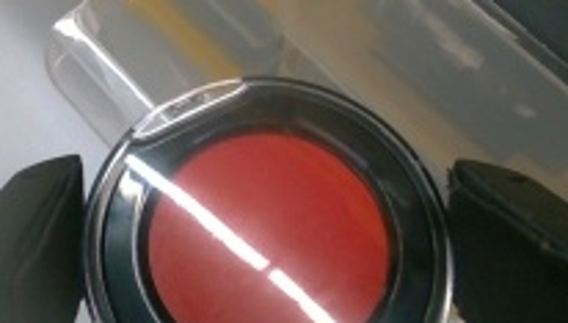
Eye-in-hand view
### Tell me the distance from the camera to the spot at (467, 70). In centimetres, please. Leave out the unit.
18.2

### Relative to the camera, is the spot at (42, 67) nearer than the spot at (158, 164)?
No

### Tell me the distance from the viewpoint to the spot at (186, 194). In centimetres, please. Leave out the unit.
9.0

